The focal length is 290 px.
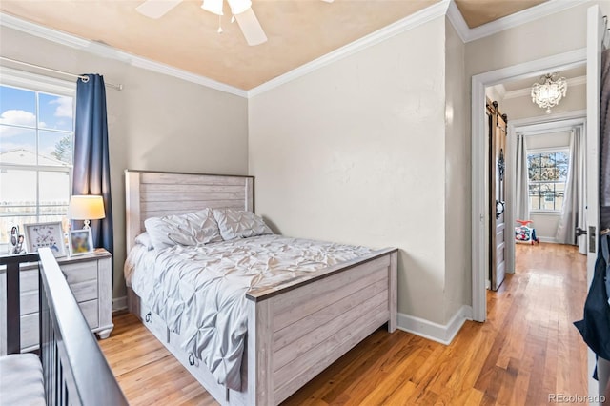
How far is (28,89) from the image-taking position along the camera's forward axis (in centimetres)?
250

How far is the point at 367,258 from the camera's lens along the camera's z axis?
2078mm

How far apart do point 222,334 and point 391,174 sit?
1859 millimetres

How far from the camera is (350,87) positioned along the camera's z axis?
2.85 meters

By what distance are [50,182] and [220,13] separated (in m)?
2.23

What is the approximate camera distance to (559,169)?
21.3ft

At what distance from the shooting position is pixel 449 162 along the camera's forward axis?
2.31 m

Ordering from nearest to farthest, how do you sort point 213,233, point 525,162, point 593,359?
point 593,359 < point 213,233 < point 525,162

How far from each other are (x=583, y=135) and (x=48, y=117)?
8.28 m

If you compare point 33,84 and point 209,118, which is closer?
point 33,84

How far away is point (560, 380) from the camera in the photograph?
5.83ft

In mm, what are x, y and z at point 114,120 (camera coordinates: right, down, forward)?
(-1908, -827, 2877)

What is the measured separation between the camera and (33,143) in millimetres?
2545

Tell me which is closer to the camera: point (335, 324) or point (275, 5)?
point (335, 324)

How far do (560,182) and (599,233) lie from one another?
6.76 meters

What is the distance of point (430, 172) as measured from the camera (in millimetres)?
2318

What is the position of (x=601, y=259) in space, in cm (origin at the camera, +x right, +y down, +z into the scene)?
(135, 26, 130)

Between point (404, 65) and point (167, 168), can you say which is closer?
point (404, 65)

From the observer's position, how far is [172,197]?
125 inches

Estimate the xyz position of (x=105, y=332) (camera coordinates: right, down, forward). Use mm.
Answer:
(-1620, 1048, 2326)

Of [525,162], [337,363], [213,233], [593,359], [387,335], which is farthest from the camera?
[525,162]

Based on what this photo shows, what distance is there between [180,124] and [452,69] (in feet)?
9.39

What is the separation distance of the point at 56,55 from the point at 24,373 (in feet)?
9.01
